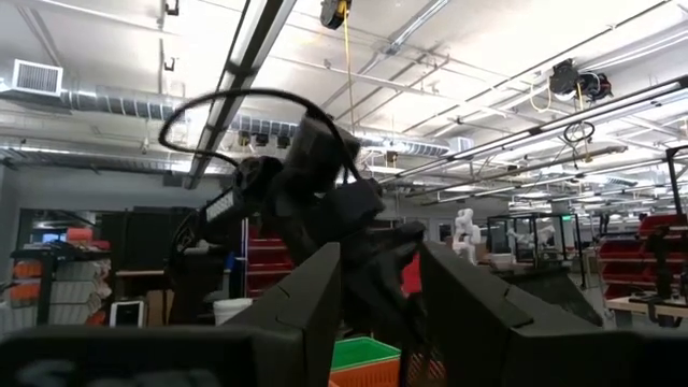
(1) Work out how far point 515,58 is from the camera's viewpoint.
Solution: Approx. 326 centimeters.
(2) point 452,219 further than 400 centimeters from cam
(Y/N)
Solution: Y.
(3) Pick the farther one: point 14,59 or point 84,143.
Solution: Point 84,143.
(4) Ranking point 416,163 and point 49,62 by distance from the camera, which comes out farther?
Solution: Point 416,163.
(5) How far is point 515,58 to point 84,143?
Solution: Approx. 485 centimeters.
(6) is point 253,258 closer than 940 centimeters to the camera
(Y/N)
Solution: Y.
